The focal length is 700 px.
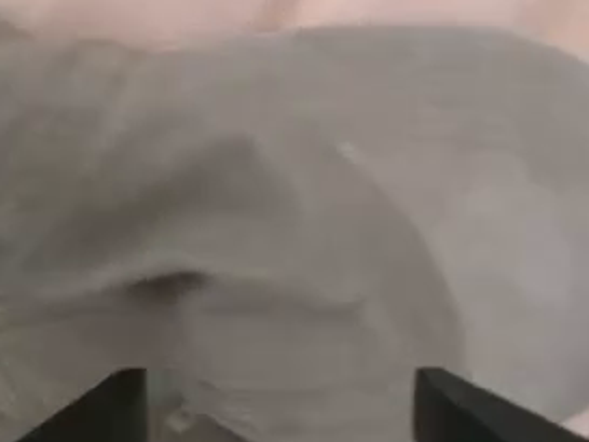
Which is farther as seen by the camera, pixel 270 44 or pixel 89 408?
pixel 270 44

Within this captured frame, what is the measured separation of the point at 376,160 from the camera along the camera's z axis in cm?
20.6

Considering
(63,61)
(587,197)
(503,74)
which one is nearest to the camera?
(63,61)

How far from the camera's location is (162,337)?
0.634 ft

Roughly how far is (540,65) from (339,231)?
7.7cm

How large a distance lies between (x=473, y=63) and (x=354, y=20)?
38 millimetres

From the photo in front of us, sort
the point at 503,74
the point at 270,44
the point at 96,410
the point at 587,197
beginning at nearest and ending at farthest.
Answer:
the point at 96,410, the point at 270,44, the point at 503,74, the point at 587,197

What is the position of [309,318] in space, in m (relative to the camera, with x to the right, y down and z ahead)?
(0.004, 0.028, 0.203)

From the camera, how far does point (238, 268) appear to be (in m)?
0.191

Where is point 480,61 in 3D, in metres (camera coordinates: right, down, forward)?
(0.052, -0.045, 0.210)

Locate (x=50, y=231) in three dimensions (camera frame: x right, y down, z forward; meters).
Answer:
(-0.063, 0.003, 0.174)

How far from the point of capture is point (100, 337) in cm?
18.8

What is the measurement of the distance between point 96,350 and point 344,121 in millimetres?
94

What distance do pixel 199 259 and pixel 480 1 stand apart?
4.27 inches

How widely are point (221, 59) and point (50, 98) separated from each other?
0.045 metres

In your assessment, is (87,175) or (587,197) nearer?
(87,175)

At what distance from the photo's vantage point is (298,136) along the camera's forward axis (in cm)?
19.5

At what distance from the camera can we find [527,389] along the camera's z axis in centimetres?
24.6

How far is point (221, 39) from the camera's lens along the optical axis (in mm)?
186

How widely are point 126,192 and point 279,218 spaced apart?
0.140 feet

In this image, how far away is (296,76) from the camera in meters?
0.192

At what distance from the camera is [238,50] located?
0.186m

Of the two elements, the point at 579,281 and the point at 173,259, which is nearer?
the point at 173,259
